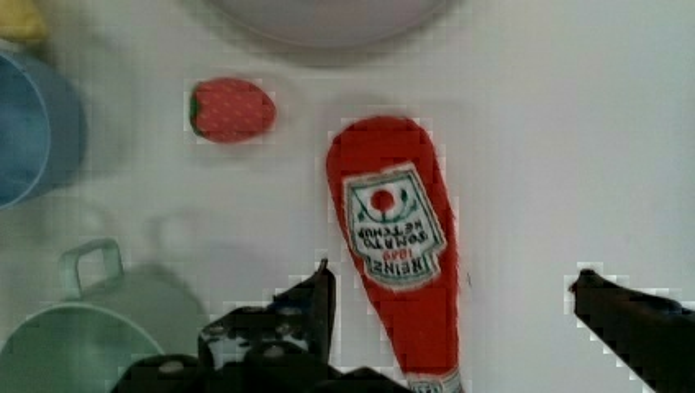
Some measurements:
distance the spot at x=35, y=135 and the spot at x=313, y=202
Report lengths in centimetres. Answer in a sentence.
distance from the spot at x=35, y=135 to the spot at x=313, y=202 is roughly 20.0 cm
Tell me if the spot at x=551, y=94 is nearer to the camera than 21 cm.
no
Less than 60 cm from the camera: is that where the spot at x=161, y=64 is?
yes
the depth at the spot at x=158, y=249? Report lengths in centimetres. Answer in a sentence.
The spot at x=158, y=249 has a depth from the camera of 35.5 cm.
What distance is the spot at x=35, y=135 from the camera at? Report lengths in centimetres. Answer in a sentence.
In this image, the depth of the spot at x=35, y=135 is roughly 35.4 cm.
